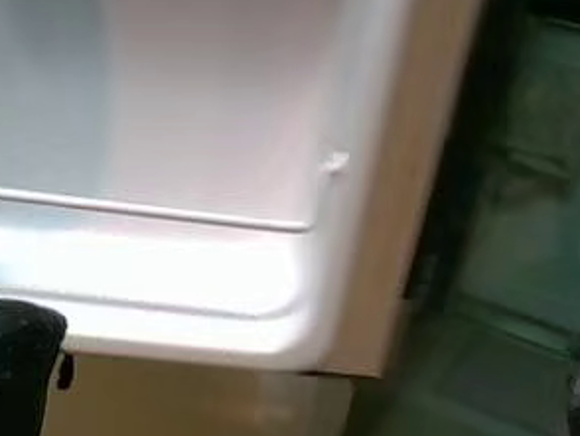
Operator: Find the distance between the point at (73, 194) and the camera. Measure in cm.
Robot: approx. 32.9 centimeters
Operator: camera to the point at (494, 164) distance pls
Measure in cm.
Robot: approx. 102.5 centimeters
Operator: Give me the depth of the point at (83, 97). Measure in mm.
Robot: approx. 316 millimeters
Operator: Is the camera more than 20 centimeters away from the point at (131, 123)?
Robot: yes
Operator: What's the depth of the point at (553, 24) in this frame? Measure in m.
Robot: approx. 0.952 meters
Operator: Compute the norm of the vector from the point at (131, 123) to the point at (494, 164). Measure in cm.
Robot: approx. 77.4 centimeters
